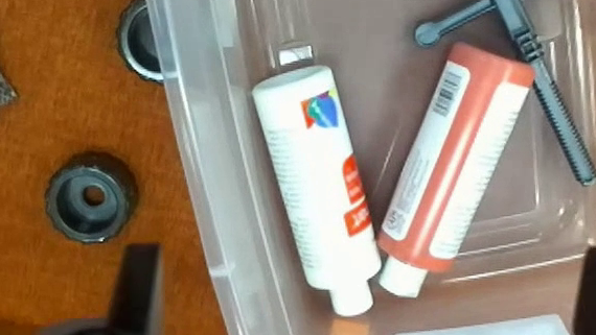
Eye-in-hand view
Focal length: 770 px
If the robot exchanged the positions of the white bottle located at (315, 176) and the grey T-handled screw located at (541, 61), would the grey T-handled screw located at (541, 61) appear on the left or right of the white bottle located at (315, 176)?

left

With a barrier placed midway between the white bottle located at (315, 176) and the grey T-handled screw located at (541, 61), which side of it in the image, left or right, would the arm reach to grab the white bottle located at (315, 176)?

left

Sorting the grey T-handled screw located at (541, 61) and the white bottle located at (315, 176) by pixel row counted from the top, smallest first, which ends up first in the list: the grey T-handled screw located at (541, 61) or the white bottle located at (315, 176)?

the grey T-handled screw

